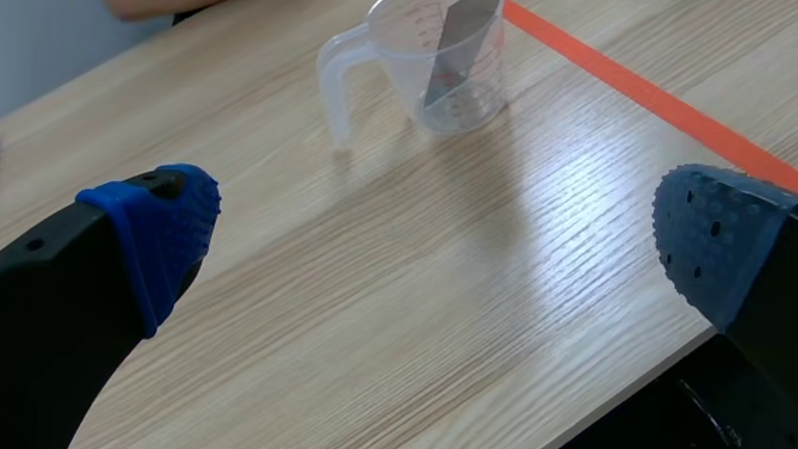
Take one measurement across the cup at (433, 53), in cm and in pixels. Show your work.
Actual size: about 12.2 cm
Edges: (319, 66), (502, 46)
Size in the image = sqrt((502 - 319)^2 + (66 - 46)^2) = 184 px
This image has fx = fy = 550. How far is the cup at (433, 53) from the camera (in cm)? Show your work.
Distance = focal length * actual size / size in the image = 550 * 12.2 / 184 = 36.5 cm
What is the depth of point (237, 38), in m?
0.59
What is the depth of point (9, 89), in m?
0.76
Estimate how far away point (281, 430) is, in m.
0.29
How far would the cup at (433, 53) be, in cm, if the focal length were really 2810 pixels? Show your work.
Distance = focal length * actual size / size in the image = 2810 * 12.2 / 184 = 186.3 cm
